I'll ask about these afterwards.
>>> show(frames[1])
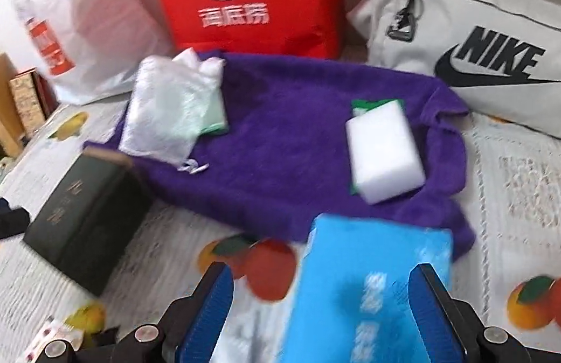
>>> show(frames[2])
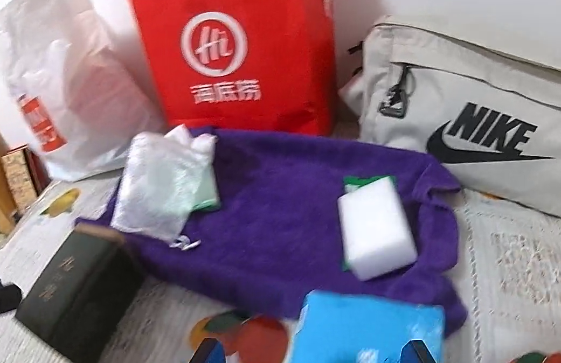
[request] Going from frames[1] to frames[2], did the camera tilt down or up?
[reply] up
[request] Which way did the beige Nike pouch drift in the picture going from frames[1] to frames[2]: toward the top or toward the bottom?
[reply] toward the bottom
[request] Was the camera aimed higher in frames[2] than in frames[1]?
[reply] yes
